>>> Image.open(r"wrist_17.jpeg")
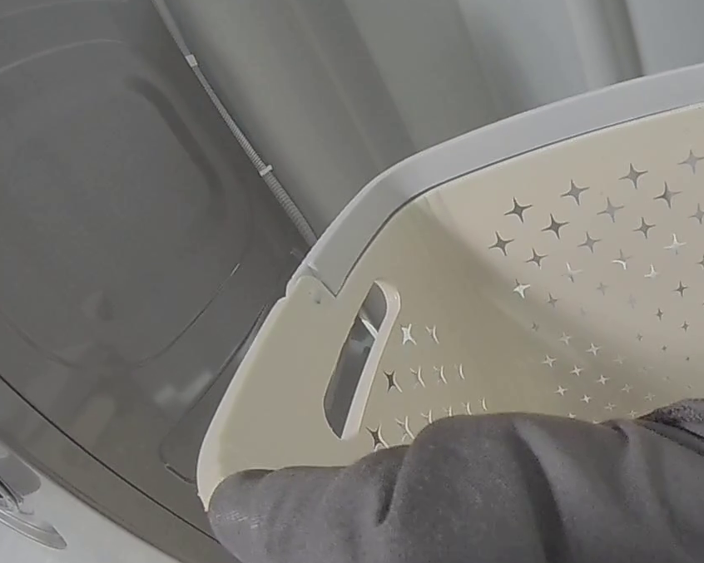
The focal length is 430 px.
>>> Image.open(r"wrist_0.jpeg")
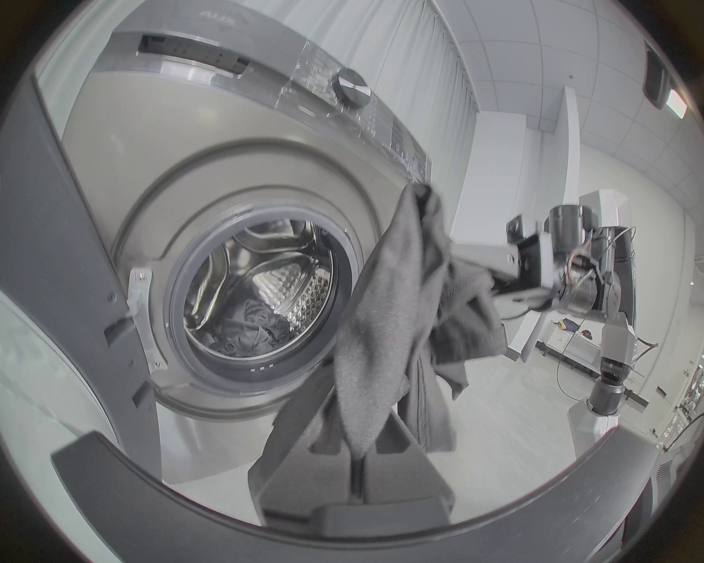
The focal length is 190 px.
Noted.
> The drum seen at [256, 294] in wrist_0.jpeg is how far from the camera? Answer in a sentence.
Its depth is about 54.9 cm.
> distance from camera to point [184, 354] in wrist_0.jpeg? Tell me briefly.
Close to 18.5 cm.
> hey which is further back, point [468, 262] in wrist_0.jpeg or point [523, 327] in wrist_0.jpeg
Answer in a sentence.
Point [523, 327] in wrist_0.jpeg sits farther back.
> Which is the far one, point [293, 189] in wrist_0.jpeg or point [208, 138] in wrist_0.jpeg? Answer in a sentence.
My answer is point [293, 189] in wrist_0.jpeg.
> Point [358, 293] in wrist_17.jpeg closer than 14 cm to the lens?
no
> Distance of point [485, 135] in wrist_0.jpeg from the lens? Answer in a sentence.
The camera is 184.1 cm from point [485, 135] in wrist_0.jpeg.
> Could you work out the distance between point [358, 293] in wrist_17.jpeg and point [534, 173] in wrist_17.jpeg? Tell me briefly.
About 14.4 cm apart.
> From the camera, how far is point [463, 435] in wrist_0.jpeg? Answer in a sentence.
It's roughly 58.5 cm from the lens.
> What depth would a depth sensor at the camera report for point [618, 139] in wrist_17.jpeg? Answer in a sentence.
I'd estimate 24.1 cm.
